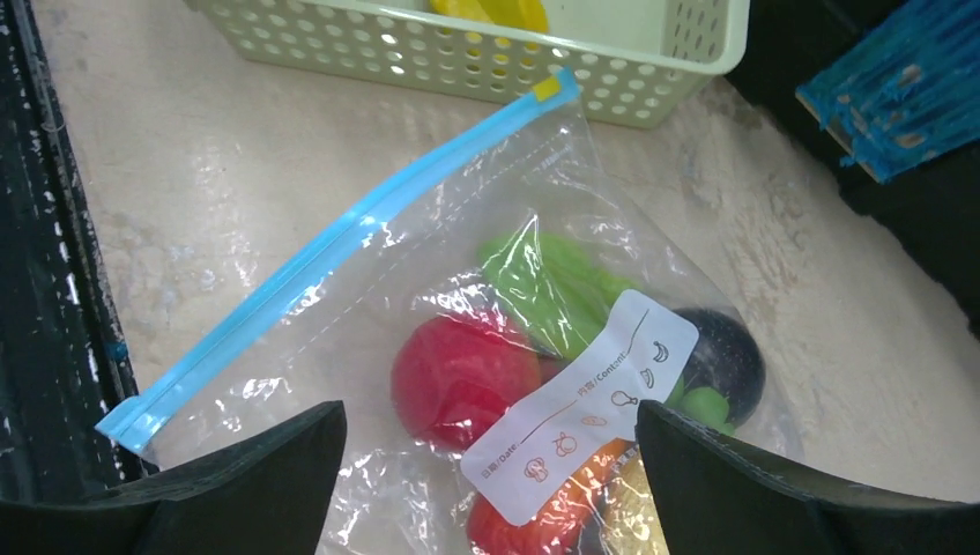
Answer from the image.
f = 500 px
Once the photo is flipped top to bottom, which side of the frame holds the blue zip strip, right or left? left
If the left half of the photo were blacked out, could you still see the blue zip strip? no
